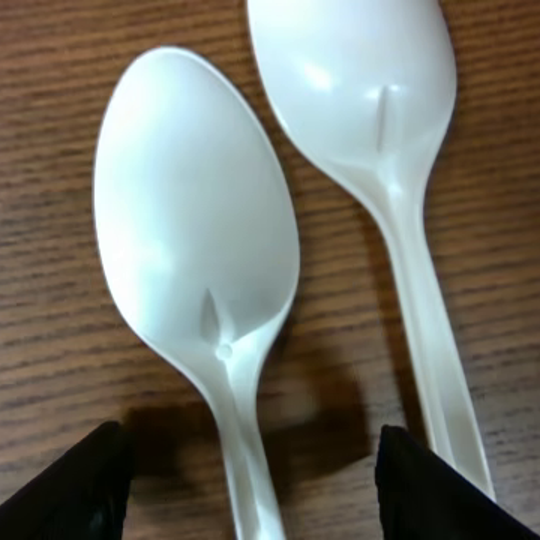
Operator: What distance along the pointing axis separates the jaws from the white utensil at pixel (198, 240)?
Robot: 1.5 centimeters forward.
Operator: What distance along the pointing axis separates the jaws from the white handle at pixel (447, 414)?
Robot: 1.0 centimeters forward.
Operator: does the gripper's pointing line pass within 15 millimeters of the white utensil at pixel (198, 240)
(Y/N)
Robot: N
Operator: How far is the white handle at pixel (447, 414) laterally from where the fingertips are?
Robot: Close to 4.2 centimeters to the right.
